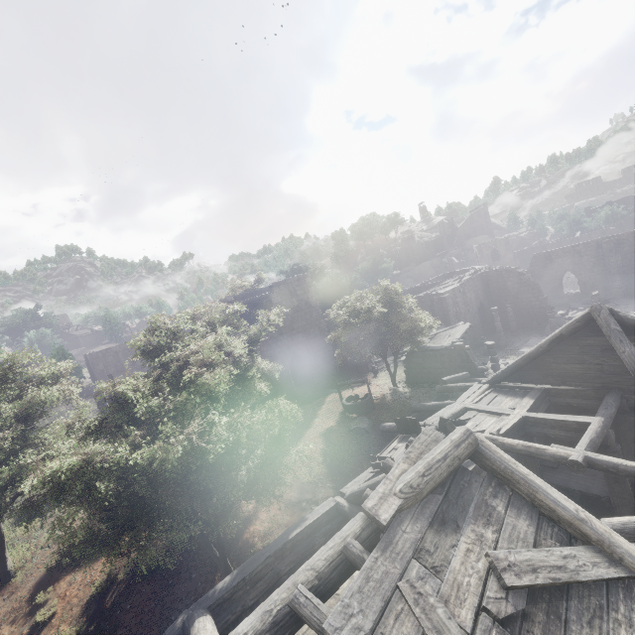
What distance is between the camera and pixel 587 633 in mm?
3496

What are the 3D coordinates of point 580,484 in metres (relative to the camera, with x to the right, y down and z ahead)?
(9.51, 6.03, 11.46)

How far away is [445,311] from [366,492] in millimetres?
27864

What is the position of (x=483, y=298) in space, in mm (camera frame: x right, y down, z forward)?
(18729, -2180, 35781)

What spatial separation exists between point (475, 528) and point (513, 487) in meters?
1.14

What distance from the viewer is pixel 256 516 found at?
13.2 m

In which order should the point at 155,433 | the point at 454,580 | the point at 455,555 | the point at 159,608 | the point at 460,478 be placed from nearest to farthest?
the point at 454,580, the point at 455,555, the point at 460,478, the point at 155,433, the point at 159,608

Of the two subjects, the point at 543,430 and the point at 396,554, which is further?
the point at 543,430

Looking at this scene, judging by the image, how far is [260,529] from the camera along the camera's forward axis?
12.5m

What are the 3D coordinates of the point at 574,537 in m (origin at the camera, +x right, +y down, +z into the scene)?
(3.65, 3.11, 4.50)

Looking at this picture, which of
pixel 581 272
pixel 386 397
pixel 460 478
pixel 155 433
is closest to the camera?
pixel 460 478

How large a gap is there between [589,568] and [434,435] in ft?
8.16

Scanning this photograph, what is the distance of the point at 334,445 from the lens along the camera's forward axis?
649 inches

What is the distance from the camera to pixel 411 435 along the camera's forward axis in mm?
11664

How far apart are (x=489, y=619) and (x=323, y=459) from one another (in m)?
12.9

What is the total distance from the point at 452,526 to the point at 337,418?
52.8 feet

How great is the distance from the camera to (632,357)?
9477mm

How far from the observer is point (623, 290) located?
34875 millimetres

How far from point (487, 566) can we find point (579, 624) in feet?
3.21

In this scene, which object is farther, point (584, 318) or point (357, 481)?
point (584, 318)

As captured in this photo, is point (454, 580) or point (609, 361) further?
point (609, 361)

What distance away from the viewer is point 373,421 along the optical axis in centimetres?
1842

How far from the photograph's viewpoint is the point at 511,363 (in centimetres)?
1372
